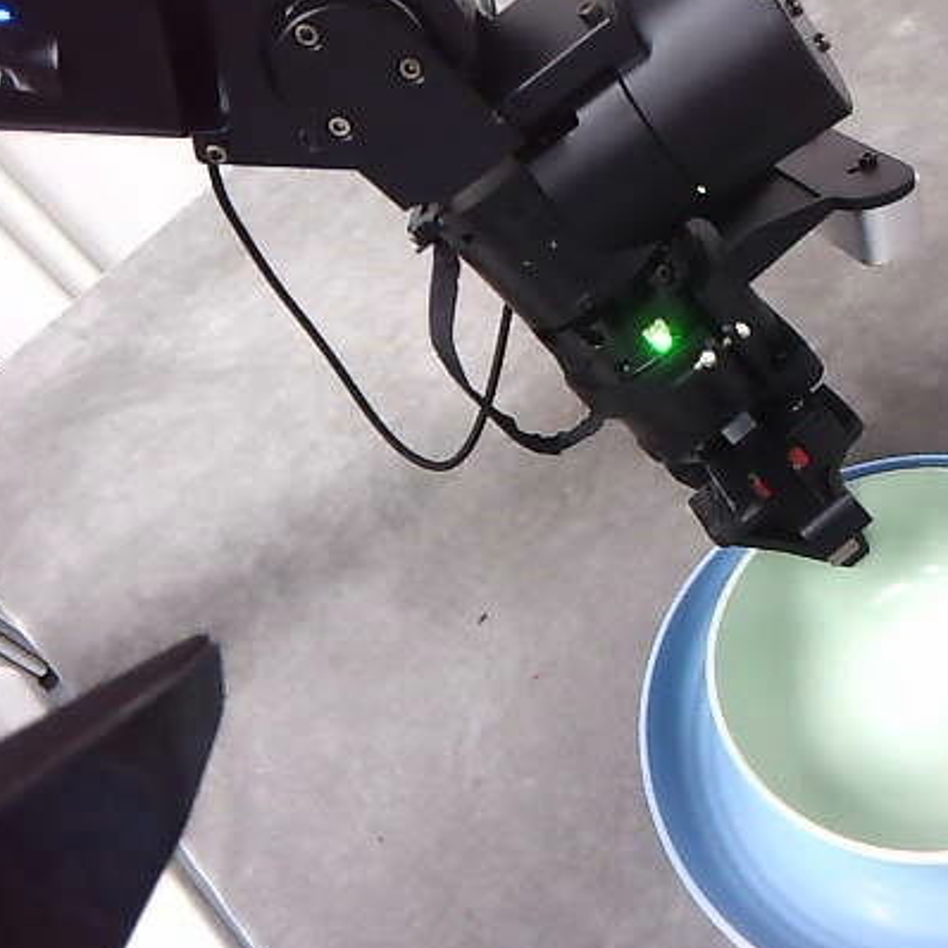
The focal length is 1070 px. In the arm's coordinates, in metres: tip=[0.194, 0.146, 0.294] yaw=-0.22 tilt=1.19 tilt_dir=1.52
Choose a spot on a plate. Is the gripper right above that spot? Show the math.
Plate: at (703, 877)
Where the gripper would land: below the image
Offset right in the image: about -0.065 m
Offset up in the image: about 0.076 m
Image right, in the arm's axes = (cos(yaw), sin(yaw)) = (cos(-0.22), sin(-0.22)) = (0.976, -0.218)
Image up, in the arm's axes = (-sin(yaw), cos(yaw)) = (0.218, 0.976)
Move = offset right * image right + offset up * image up = -0.065 * (0.976, -0.218) + 0.076 * (0.218, 0.976) = (-0.047, 0.088) m
New position = tip + move = (0.194, 0.146) + (-0.047, 0.088) = (0.147, 0.234) m
Distance to move = sqrt((-0.047)^2 + 0.088^2) = 0.100 m
Lined up (within 0.02 m)? 0.100 >= 0.02, so no
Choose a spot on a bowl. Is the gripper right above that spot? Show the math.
Bowl: at (918, 677)
Where the gripper would land: below the image
Offset right in the image: about 0.015 m
Offset up in the image: about 0.141 m
Image right, in the arm's axes = (cos(yaw), sin(yaw)) = (cos(-0.22), sin(-0.22)) = (0.976, -0.218)
Image up, in the arm's axes = (-sin(yaw), cos(yaw)) = (0.218, 0.976)
Move = offset right * image right + offset up * image up = 0.015 * (0.976, -0.218) + 0.141 * (0.218, 0.976) = (0.045, 0.134) m
New position = tip + move = (0.194, 0.146) + (0.045, 0.134) = (0.239, 0.280) m
Distance to move = sqrt(0.045^2 + 0.134^2) = 0.141 m
Lined up (within 0.02 m)? 0.141 >= 0.02, so no
